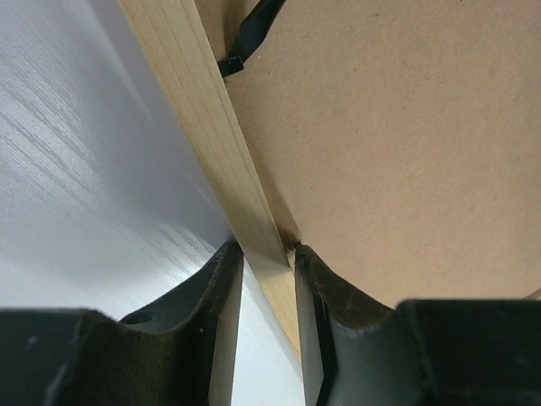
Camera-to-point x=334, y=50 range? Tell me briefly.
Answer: I'd say 10.4 centimetres.
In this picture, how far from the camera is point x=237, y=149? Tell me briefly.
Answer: Its depth is about 10.6 centimetres.
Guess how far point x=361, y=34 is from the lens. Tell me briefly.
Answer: Maybe 10.5 centimetres.
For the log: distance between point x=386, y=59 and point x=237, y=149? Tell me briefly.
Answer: Straight line: 5.6 centimetres.
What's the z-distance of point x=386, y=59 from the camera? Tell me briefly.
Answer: Estimated at 11.3 centimetres.
